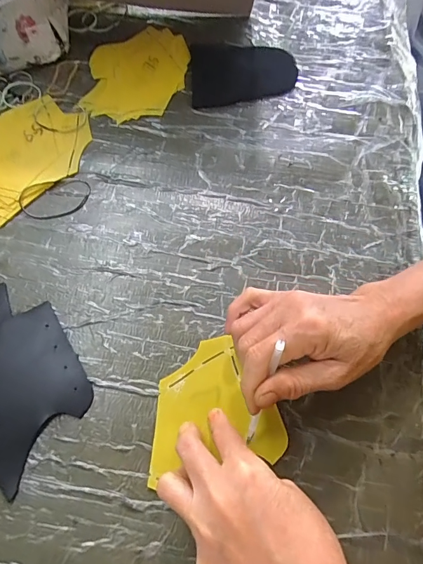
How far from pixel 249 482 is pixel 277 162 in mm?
308

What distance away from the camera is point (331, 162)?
0.407m

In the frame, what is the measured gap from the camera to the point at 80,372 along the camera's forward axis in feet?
1.070

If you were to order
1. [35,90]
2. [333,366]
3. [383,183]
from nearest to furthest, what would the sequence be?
[333,366]
[383,183]
[35,90]

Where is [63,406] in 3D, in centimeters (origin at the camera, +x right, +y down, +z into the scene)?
(-12.0, 10.1, 31.4)

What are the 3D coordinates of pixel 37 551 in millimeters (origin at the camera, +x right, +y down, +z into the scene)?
(-126, 194, 277)

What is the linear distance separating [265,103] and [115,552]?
0.451 metres

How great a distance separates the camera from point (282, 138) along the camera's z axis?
423 mm

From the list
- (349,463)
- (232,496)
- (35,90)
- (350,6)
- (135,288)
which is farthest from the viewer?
(350,6)

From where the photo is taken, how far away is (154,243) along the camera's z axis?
1.231 ft

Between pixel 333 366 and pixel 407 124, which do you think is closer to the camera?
pixel 333 366

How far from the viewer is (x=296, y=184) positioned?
399mm

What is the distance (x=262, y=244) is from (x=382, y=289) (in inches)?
4.75

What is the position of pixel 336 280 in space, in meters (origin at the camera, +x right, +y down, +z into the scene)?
(0.117, -0.001, 0.360)

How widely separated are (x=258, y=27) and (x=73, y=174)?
0.302 m

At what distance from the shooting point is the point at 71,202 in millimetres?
390

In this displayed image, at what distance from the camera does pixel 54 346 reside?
0.334m

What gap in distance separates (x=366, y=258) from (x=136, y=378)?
23.9 centimetres

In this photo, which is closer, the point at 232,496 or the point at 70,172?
the point at 232,496

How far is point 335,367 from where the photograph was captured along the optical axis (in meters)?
0.254

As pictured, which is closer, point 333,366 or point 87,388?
point 333,366

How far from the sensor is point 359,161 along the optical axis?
40.9cm

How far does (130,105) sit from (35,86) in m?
0.114
